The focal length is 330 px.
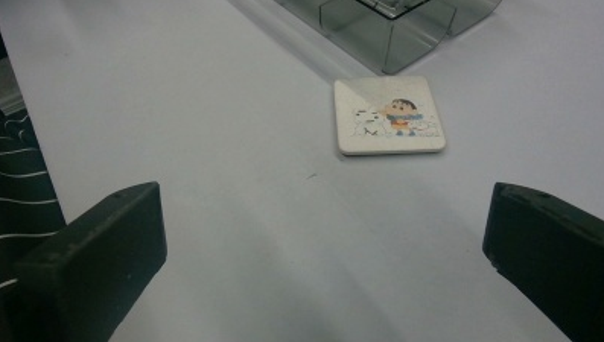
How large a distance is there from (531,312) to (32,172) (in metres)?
0.289

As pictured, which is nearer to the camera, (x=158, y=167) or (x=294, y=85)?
(x=158, y=167)

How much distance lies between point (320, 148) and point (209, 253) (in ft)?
0.271

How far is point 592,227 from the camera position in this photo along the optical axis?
0.067m

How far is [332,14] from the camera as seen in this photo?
21.6cm

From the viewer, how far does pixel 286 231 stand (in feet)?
0.537

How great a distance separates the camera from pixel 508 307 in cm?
14.0

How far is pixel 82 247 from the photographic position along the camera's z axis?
58 mm

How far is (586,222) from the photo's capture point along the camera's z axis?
2.69 inches

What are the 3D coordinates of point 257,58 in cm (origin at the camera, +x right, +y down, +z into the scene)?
(-3.2, -8.0, 23.5)

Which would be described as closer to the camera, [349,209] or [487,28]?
[349,209]

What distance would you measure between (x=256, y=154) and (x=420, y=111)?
0.324 ft

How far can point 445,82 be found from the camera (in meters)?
0.211

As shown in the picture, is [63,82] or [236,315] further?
[63,82]

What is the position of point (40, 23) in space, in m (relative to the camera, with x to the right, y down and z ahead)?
(-0.225, -0.127, 0.277)

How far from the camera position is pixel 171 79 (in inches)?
9.01

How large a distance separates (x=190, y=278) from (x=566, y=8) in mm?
309

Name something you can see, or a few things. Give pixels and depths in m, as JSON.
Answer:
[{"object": "small square tile", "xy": [388, 114], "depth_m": 0.194}]
